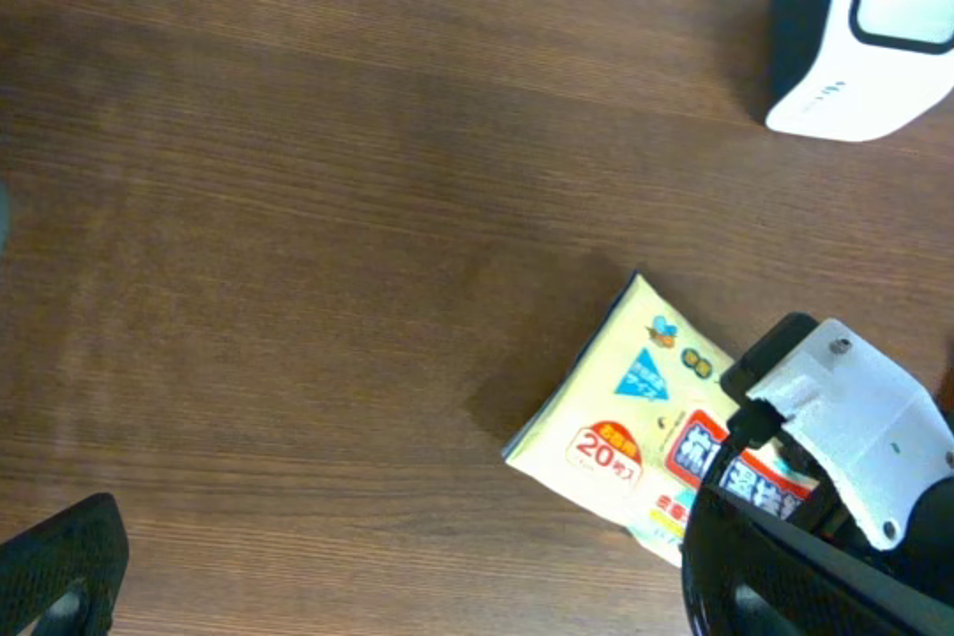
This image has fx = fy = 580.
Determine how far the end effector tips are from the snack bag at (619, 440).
~24.9cm

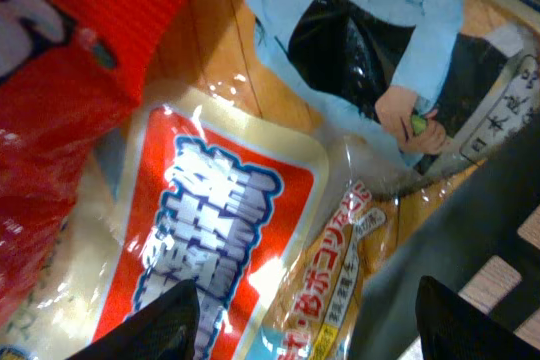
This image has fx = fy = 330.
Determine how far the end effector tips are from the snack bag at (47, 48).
~8.3cm

